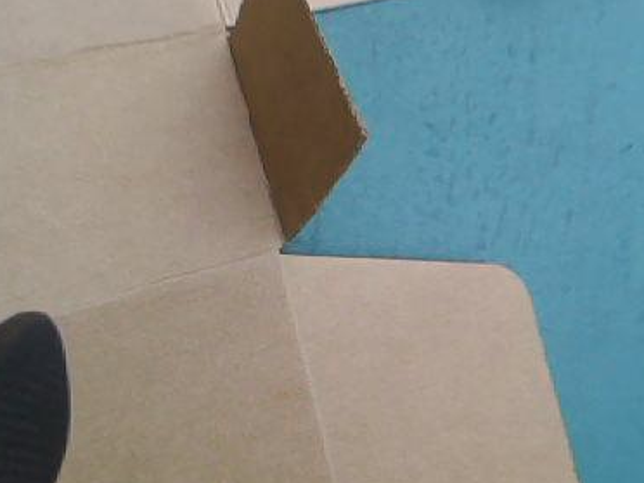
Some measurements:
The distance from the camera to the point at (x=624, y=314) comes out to 37.2 centimeters.
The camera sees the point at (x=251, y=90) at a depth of 33.8 centimeters.
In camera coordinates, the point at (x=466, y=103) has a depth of 36.8 centimeters.
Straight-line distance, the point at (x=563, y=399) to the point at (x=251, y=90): 18.2 centimeters.
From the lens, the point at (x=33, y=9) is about 34.5 centimeters away.
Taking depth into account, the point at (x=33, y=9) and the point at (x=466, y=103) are 18.4 centimeters apart.
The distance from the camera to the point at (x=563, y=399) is 36.5 centimeters.
